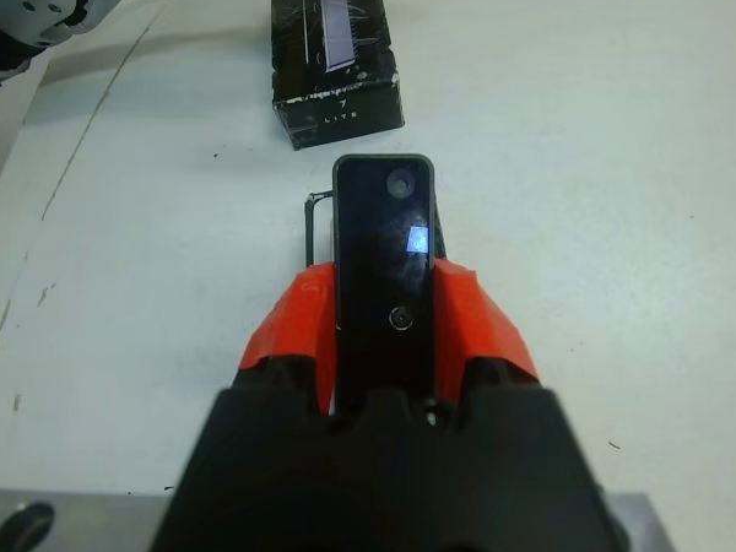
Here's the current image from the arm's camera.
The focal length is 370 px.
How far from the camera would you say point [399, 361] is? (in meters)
around 0.110 meters
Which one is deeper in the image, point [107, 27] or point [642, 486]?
point [107, 27]
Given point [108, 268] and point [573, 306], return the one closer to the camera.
point [573, 306]
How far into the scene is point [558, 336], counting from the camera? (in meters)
around 0.123 meters
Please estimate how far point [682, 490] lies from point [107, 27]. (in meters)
around 0.384 meters
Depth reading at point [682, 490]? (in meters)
around 0.098 meters
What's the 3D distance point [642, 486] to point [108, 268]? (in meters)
around 0.222 meters
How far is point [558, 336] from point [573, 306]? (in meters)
around 0.013 meters
